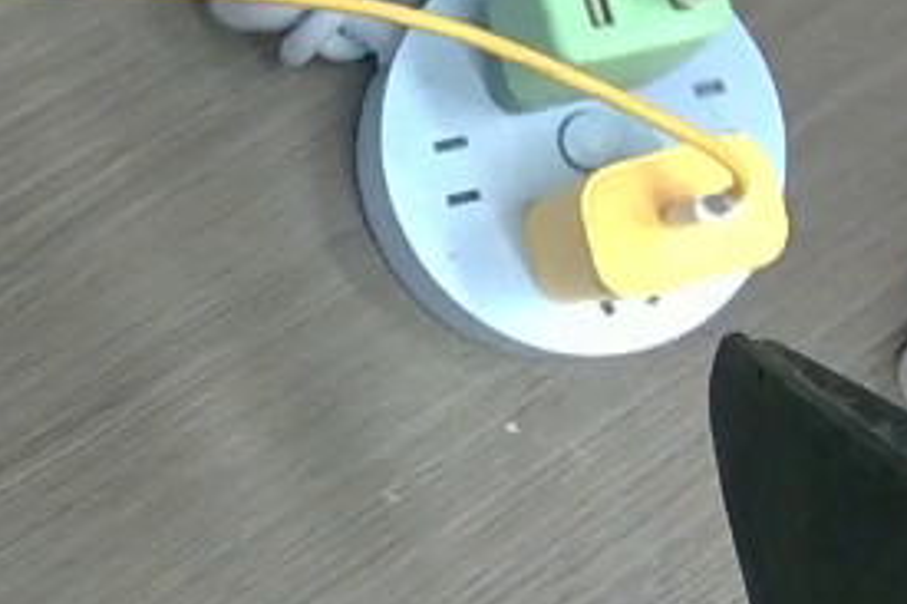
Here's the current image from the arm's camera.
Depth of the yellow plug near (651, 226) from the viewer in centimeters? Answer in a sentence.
Along the camera's viewing axis, the yellow plug near (651, 226) is 27.1 centimetres out.
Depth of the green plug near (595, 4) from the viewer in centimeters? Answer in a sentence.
Along the camera's viewing axis, the green plug near (595, 4) is 26.9 centimetres out.
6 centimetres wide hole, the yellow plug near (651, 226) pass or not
yes
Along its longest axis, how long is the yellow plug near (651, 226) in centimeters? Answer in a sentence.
The longest visible dimension of the yellow plug near (651, 226) is 5.6 centimetres.
